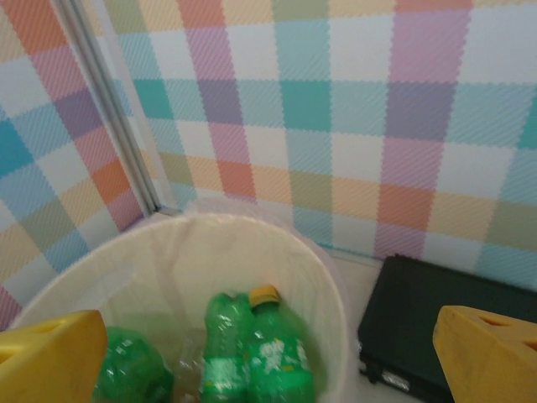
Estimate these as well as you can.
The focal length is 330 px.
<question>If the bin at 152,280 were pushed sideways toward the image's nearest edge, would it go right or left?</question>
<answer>left</answer>
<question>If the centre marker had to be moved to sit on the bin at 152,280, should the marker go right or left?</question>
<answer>left</answer>
